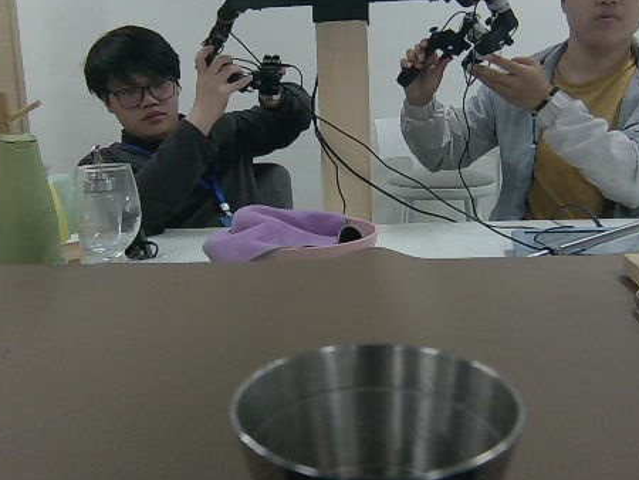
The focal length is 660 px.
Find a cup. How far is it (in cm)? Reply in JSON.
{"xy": [379, 445], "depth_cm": 12.7}
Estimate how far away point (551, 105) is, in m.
1.216
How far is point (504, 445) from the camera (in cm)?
9.7
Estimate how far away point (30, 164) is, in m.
0.736
